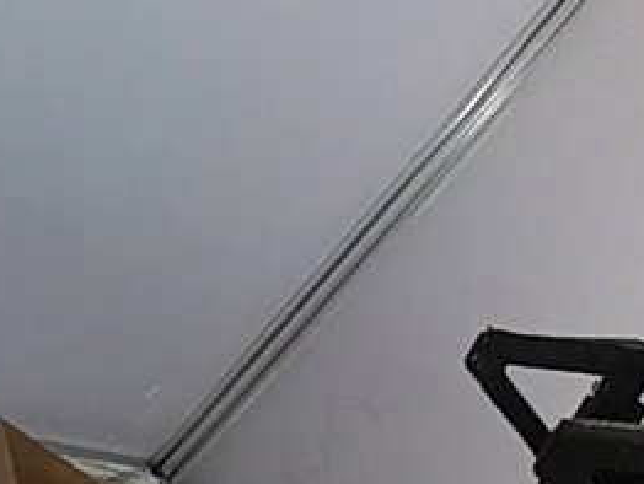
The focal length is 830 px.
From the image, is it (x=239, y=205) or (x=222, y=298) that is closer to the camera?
(x=239, y=205)

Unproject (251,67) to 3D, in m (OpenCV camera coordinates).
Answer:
(-0.065, -0.164, 0.767)

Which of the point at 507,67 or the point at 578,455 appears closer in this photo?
the point at 578,455

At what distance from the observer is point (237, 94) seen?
2.545ft

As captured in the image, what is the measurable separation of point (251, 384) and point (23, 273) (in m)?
0.377

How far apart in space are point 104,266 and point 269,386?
0.319m

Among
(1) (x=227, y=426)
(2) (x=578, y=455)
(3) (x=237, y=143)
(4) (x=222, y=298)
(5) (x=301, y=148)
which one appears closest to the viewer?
(2) (x=578, y=455)

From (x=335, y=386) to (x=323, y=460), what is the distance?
0.293 ft

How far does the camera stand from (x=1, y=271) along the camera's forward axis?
0.719 meters

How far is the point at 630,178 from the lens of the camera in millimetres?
876

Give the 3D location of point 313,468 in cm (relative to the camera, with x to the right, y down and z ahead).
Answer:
(-0.9, 26.7, 95.9)

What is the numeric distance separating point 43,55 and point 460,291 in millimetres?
534

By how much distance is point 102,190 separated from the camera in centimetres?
74.1

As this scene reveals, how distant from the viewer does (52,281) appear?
0.766 meters

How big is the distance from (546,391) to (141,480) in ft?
1.581

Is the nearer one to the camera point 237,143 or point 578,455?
point 578,455

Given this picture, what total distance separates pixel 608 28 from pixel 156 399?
0.706 meters

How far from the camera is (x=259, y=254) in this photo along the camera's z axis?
3.045 feet

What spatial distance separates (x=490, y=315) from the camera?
909mm

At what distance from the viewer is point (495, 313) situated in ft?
2.982

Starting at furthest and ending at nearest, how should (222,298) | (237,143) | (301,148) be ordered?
(222,298) → (301,148) → (237,143)

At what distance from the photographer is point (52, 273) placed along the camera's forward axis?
76.1 cm

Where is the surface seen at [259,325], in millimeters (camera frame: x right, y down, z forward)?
(-76, 101, 1004)
